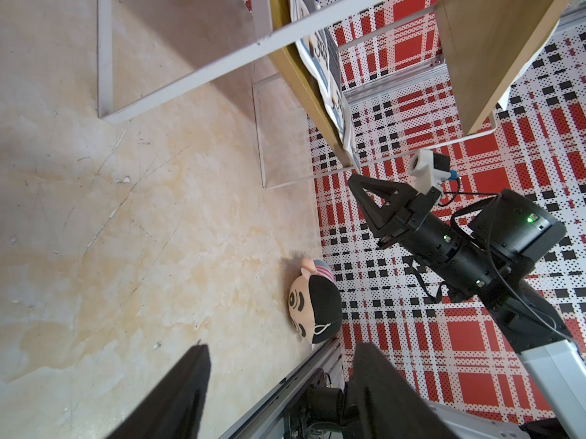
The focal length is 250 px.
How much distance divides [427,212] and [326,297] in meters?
0.221

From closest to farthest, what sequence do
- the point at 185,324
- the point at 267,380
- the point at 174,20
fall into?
the point at 185,324
the point at 174,20
the point at 267,380

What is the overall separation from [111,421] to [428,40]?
3.132 feet

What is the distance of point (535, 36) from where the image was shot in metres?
0.190

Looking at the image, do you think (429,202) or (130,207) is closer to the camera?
(130,207)

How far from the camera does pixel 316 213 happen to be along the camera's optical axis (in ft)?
2.540

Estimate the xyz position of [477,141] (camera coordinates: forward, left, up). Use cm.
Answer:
(72.0, -51.9, 20.6)

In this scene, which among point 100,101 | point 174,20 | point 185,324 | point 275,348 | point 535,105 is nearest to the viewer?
point 100,101

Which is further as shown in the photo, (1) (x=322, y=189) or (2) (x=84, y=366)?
(1) (x=322, y=189)

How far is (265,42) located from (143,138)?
16.4 centimetres

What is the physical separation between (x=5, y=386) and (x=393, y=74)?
0.978 meters

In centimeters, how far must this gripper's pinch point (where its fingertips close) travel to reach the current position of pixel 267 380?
33.5

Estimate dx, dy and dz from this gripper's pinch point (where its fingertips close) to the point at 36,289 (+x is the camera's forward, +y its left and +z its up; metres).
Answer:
(0.052, 0.157, 0.008)

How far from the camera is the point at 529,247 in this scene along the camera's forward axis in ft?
0.939

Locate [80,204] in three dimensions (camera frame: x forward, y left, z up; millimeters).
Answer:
(178, 160, 11)

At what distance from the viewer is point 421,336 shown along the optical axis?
0.694 meters

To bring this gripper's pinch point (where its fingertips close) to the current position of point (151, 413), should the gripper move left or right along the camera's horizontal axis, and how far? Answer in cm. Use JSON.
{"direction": "left", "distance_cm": 3.1}

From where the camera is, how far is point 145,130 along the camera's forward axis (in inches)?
9.56

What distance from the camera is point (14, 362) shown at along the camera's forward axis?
135mm

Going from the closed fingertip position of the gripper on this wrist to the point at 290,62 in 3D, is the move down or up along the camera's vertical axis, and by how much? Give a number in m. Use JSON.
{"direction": "up", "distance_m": 0.150}

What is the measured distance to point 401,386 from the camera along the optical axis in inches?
2.80

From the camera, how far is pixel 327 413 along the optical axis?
1.426 feet

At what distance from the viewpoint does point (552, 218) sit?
27.6 centimetres

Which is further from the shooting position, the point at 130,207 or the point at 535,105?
the point at 535,105

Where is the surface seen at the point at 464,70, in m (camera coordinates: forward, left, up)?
(0.327, -0.219, 0.180)

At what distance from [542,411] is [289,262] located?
656 mm

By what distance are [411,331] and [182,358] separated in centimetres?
76.1
